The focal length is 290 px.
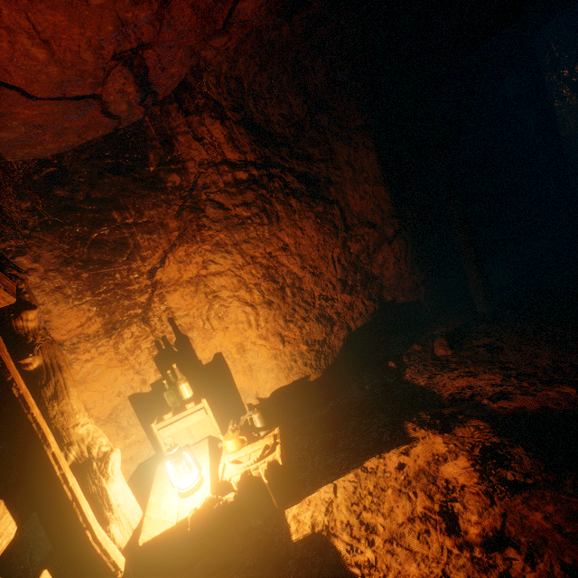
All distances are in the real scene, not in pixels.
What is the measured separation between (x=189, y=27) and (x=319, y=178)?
94.5 inches

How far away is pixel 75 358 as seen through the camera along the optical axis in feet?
12.0

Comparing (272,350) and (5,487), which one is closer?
(5,487)

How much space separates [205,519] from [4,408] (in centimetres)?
159

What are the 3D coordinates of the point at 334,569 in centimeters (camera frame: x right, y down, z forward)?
(32, 196, 202)

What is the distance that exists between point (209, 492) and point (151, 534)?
0.49 m

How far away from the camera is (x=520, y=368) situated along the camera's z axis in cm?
347

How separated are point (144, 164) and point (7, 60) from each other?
1.69 meters

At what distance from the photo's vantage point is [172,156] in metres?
3.87

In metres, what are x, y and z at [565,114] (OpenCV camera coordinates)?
(5.88, -3.71, 6.14)

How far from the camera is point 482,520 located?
1.96 metres

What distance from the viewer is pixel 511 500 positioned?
78.4 inches

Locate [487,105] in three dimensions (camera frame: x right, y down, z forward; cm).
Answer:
(358, -332, 521)

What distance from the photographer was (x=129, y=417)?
4012 mm

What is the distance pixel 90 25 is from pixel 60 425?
3143 millimetres

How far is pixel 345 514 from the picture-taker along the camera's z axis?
2385mm

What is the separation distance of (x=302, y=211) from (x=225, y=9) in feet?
7.88

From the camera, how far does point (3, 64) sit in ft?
7.55

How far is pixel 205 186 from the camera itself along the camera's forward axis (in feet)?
13.2

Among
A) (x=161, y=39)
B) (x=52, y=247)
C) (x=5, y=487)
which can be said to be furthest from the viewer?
(x=52, y=247)

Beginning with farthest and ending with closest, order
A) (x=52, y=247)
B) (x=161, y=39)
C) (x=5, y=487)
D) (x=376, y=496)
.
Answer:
(x=52, y=247), (x=161, y=39), (x=376, y=496), (x=5, y=487)

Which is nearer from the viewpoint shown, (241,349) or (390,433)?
(390,433)

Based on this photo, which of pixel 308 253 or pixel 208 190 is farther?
pixel 308 253
